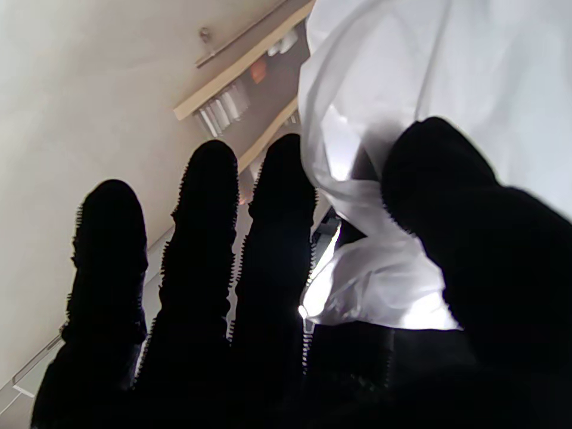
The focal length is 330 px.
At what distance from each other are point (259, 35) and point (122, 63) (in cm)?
37.8

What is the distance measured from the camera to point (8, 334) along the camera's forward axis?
51.0 centimetres

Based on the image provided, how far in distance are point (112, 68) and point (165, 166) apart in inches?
7.99

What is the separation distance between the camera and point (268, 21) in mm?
819

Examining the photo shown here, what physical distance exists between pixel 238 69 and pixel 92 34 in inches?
13.08

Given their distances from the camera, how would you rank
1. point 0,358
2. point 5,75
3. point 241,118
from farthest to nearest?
1. point 241,118
2. point 0,358
3. point 5,75

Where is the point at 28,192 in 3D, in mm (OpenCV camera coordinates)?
(-419, -36, 487)

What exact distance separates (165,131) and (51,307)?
1.303 feet

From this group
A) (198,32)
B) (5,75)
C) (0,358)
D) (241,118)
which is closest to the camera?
(5,75)

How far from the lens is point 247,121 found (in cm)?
81.8

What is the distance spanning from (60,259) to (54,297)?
0.073 m

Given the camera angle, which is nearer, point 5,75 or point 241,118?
point 5,75

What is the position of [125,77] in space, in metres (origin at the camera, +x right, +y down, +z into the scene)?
(-0.290, -0.249, 0.559)

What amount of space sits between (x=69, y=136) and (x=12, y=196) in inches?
5.15

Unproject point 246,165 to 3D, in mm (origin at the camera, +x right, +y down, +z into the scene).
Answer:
(-103, -126, 836)

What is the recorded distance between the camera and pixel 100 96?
0.536 m

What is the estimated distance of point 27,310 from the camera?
1.730 ft

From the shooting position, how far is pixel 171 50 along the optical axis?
0.619 metres

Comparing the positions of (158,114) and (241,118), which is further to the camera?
(241,118)

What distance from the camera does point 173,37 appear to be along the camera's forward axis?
0.617 m

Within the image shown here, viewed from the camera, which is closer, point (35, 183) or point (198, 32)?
point (35, 183)

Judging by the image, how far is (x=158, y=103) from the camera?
617mm

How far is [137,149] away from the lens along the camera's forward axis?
605 mm
